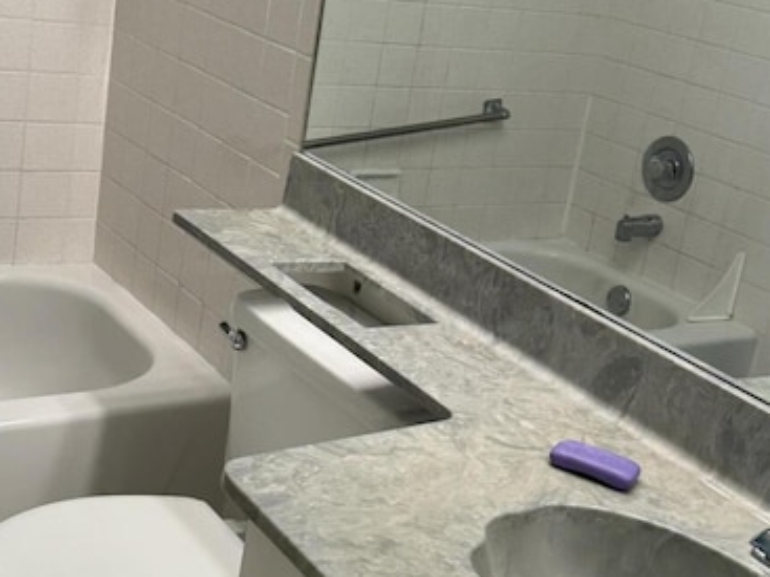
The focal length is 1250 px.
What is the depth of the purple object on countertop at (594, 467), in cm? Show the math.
Opposite edges: (551, 448), (640, 481)
Actual span: about 10.2 cm
Apparent span = sqrt((640 - 551)^2 + (481 - 448)^2) = 95 px
Depth = focal length * actual span / apparent span = 1250 * 10.2 / 95 = 134.2 cm
